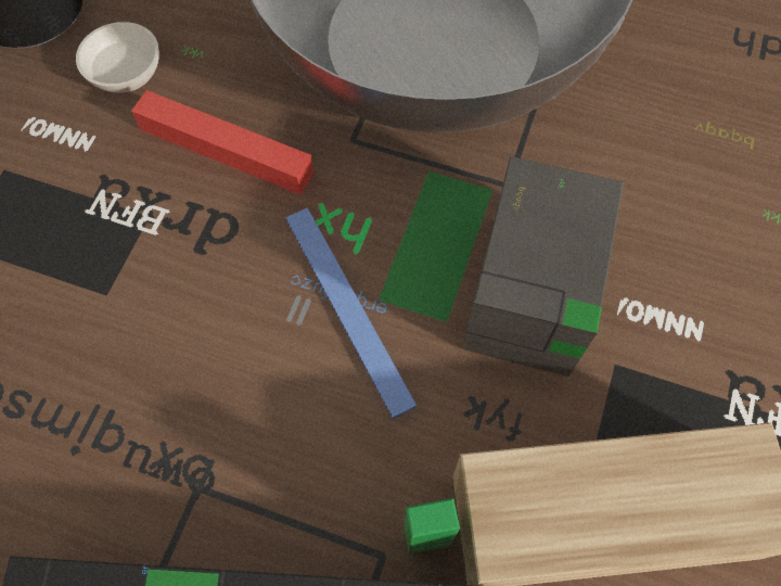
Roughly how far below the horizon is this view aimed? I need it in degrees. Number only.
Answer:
66
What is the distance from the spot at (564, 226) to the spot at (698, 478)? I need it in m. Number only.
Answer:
0.129
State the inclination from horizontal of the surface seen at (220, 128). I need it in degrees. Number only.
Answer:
0
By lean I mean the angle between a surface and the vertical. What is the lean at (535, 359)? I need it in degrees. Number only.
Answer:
0
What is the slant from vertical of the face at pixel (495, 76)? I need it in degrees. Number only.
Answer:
90
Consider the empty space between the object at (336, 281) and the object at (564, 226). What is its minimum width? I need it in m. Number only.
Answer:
0.037
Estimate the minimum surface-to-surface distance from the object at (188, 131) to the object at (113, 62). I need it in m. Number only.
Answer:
0.014
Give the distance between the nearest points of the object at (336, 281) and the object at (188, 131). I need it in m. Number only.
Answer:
0.012
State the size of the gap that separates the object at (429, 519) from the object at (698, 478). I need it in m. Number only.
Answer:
0.006
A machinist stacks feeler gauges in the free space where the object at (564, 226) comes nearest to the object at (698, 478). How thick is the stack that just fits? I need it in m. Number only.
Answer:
0.046
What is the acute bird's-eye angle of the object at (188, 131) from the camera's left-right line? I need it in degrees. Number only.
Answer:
25
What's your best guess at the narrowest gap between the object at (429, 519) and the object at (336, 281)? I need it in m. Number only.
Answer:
0.055
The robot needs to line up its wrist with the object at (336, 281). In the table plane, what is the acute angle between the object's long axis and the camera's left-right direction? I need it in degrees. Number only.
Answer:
62
